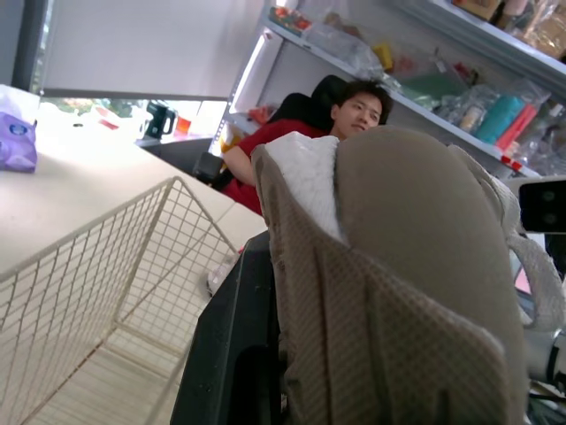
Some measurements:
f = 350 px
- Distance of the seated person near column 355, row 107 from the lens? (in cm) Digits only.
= 109.7
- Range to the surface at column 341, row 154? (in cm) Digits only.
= 7.0
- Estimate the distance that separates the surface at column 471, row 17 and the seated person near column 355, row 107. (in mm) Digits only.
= 671
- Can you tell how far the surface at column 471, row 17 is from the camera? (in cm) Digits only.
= 130.5
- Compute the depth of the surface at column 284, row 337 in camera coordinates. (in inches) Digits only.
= 2.3
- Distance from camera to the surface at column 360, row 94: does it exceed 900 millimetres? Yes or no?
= Yes.
